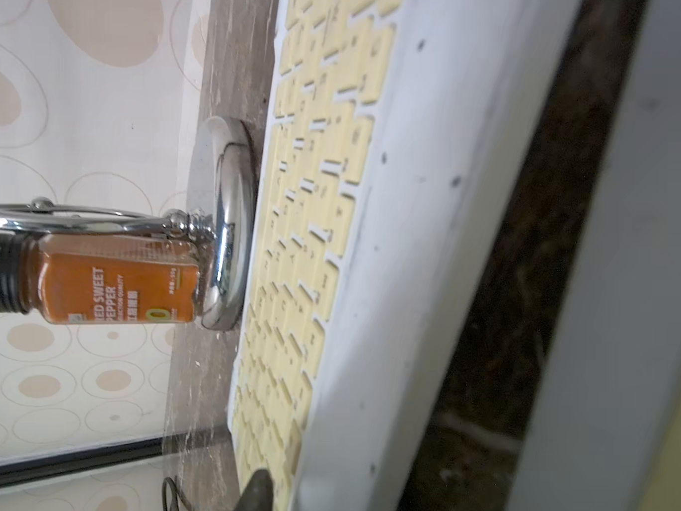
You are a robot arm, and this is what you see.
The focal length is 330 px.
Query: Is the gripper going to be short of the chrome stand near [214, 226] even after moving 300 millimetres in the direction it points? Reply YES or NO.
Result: NO
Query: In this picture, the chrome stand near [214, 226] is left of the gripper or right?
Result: left
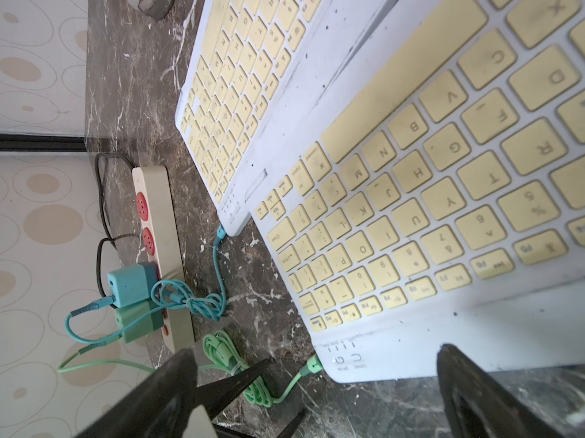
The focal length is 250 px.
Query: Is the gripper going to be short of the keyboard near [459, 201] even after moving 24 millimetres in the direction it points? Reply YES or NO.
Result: YES
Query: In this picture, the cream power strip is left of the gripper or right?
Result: left
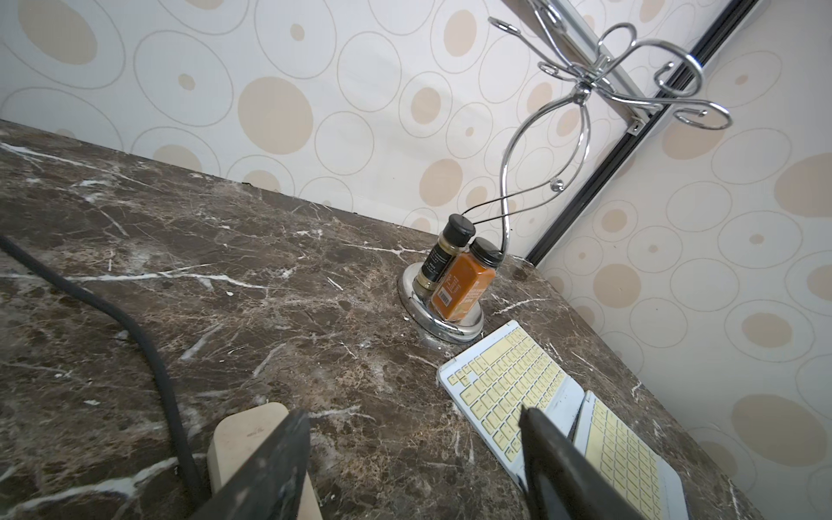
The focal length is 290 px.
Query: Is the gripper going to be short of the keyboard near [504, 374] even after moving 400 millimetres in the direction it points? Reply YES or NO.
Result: NO
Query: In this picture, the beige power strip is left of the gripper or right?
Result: left
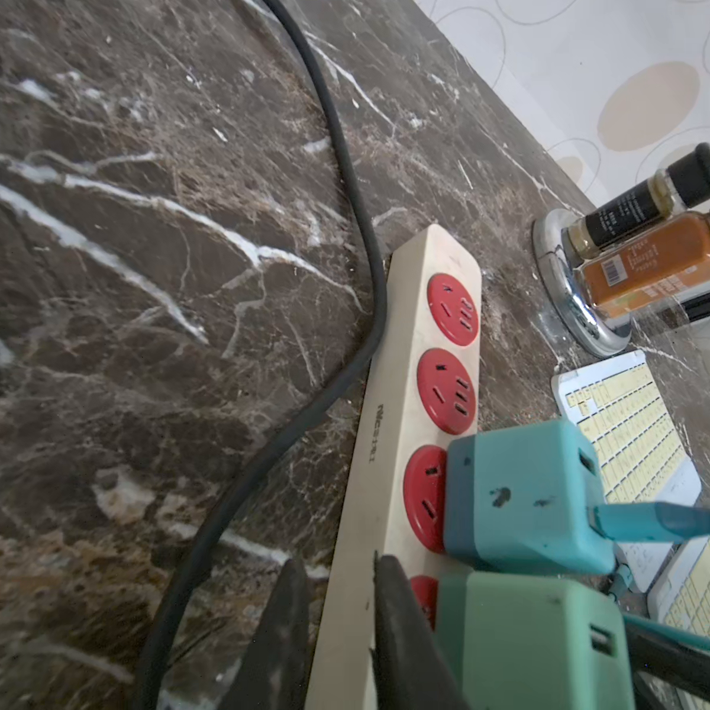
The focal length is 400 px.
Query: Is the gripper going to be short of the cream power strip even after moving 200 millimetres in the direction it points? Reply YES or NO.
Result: NO
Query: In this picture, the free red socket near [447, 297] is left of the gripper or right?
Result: right
